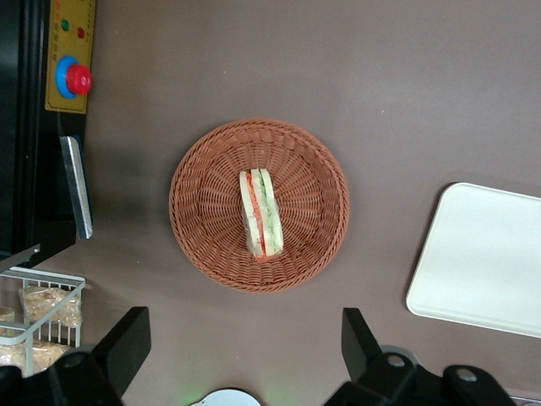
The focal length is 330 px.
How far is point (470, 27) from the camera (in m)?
0.504
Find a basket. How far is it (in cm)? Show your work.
Pixel: (194, 211)
Edges: (169, 205), (349, 205)
Span in pixels = 349 - 169 = 180 px
True span: about 29.2 cm
Depth = focal length * true span / span in pixels = 330 * 29.2 / 180 = 53.5 cm
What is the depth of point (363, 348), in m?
0.114
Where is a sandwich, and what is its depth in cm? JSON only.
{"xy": [261, 212], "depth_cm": 50.1}
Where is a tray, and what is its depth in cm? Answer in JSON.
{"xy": [481, 257], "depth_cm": 59.9}
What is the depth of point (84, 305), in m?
0.645
